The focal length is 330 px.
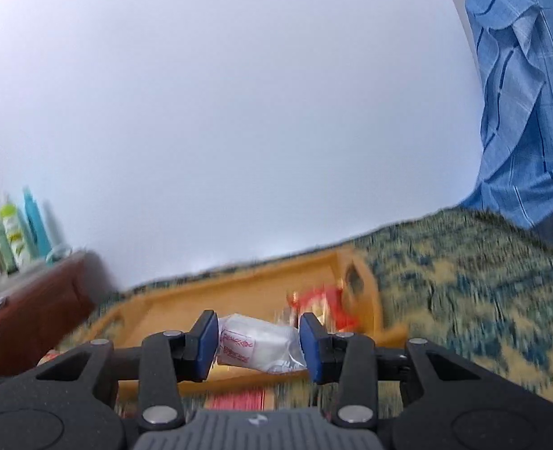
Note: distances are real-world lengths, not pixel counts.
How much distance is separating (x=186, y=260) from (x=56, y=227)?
1.230 feet

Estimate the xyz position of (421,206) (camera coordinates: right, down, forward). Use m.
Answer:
(0.328, -0.044, 0.711)

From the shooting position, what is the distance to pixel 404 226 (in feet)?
2.05

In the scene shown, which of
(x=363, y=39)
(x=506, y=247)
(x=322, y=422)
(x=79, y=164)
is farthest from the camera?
(x=79, y=164)

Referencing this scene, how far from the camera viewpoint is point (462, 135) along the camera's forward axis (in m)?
0.67

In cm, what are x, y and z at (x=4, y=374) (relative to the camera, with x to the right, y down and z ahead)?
(-43.7, 23.9, 36.7)

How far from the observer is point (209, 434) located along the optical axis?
0.05 m

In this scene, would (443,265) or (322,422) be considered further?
(443,265)

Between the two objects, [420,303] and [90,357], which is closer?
[90,357]

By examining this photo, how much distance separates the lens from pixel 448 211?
63.2cm

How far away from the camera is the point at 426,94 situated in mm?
655

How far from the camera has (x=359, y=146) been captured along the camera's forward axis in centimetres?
68.7

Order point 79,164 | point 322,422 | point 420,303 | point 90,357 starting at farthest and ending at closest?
point 79,164
point 420,303
point 90,357
point 322,422

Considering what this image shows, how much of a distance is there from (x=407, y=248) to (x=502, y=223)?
0.20 meters

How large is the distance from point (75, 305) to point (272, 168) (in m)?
0.53

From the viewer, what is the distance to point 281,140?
689 millimetres

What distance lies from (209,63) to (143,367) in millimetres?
704

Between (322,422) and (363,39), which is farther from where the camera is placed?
(363,39)

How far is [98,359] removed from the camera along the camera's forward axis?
73mm

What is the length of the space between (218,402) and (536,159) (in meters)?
0.75

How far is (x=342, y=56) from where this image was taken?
0.64 metres

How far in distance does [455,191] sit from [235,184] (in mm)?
504

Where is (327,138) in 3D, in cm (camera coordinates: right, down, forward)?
(10.8, -18.2, 68.5)
